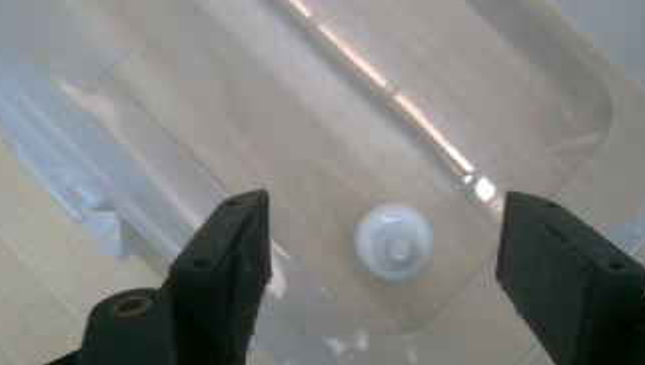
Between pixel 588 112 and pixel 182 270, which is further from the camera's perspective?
pixel 588 112

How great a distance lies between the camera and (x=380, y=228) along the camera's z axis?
0.725 ft

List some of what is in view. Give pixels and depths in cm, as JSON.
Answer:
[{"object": "white cap", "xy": [394, 242], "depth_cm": 22.0}]

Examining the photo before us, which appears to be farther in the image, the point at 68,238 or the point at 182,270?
the point at 68,238

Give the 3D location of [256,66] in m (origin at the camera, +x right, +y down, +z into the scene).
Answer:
(-0.034, -0.061, 0.230)

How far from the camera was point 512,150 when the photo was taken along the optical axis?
0.218 meters

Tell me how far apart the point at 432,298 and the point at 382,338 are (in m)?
0.033

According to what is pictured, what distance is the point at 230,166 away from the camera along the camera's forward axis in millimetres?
230

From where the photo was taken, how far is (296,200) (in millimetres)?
226

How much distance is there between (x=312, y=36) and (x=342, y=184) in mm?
79

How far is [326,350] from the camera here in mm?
222

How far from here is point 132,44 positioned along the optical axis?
0.776 feet

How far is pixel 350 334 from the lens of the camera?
221 millimetres

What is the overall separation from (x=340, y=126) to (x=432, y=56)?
0.195 feet

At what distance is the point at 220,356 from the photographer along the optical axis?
0.073 metres

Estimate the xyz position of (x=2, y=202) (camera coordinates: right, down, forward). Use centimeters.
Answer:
(-17.1, 1.1, 24.0)

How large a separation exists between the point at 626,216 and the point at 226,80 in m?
0.217

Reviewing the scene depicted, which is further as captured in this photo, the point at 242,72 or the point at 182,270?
the point at 242,72
